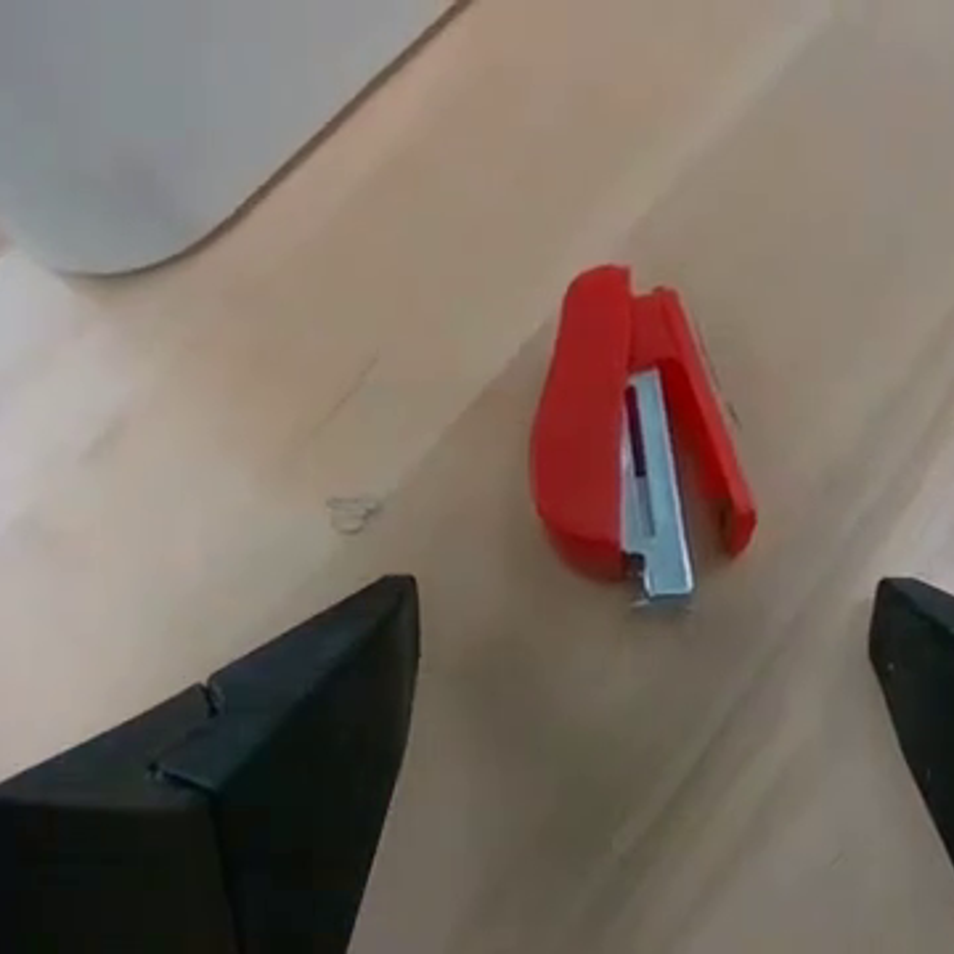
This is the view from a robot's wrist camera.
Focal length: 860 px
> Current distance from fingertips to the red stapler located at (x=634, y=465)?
roughly 2.2 centimetres
